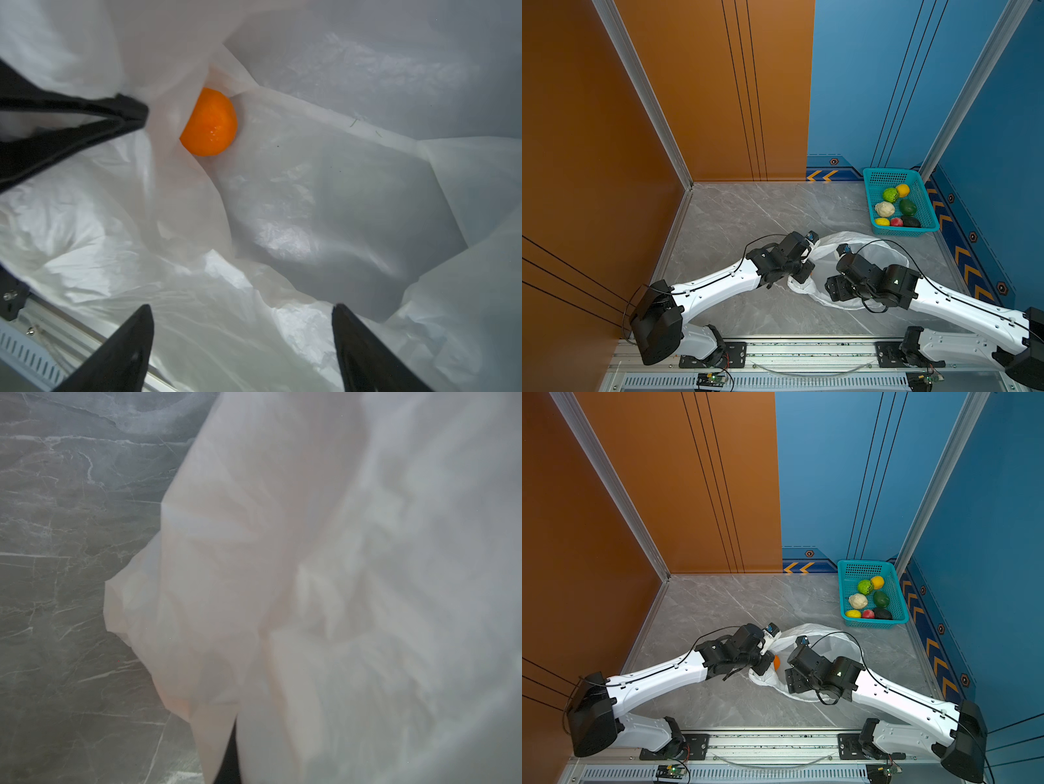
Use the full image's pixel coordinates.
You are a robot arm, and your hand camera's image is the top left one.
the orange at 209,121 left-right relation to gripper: left
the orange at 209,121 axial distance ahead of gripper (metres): 0.15
